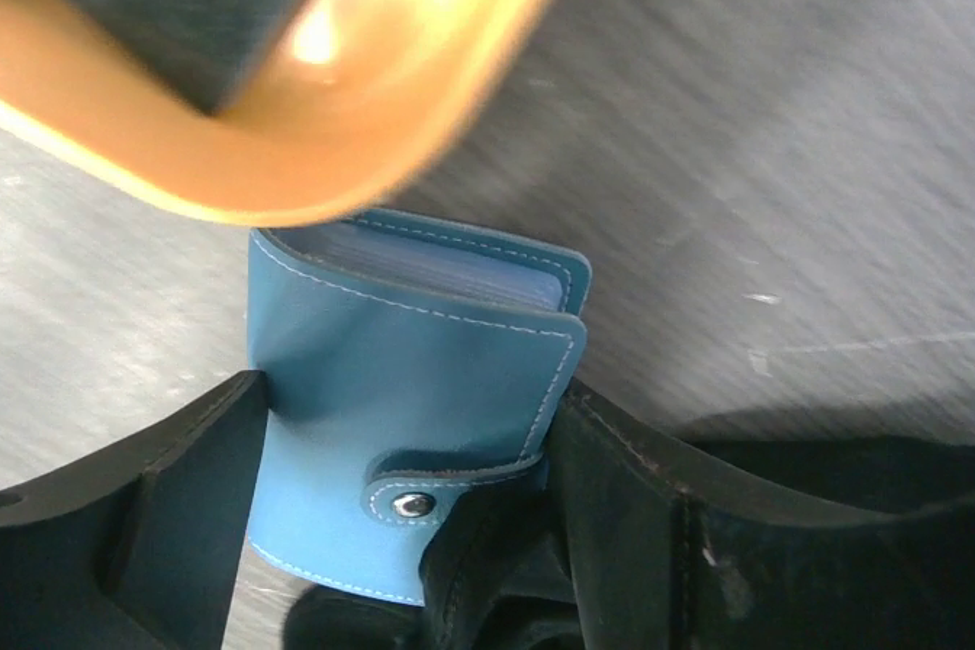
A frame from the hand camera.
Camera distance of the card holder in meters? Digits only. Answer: 0.112
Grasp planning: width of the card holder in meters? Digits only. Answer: 0.056
